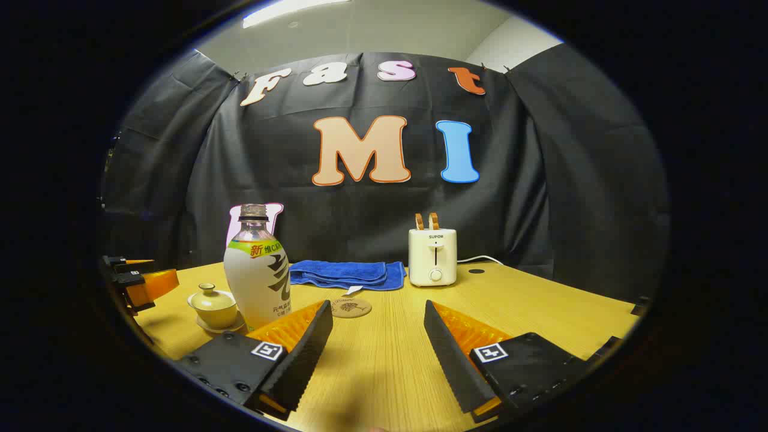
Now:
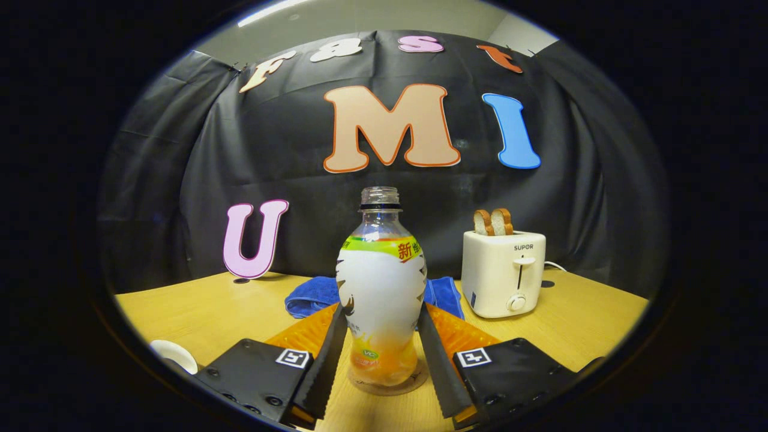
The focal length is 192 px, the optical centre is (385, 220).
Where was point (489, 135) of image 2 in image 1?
[436, 157]
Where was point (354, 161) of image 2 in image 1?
[334, 177]
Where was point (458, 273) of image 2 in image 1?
[407, 259]
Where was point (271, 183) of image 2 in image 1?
[269, 190]
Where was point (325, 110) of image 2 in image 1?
[314, 135]
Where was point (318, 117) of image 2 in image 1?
[309, 140]
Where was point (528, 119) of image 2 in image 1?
[474, 141]
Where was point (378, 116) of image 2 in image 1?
[352, 143]
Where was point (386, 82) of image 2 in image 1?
[362, 112]
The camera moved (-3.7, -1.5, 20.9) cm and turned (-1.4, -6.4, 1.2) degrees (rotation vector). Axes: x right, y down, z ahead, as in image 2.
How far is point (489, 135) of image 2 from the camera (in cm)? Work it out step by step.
Match in image 1: (436, 157)
Lens distortion: too large to triangulate
Depth ≈ 45.6 cm
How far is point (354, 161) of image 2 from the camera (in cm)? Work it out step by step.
Match in image 1: (334, 177)
Lens distortion: too large to triangulate
Depth ≈ 50.0 cm
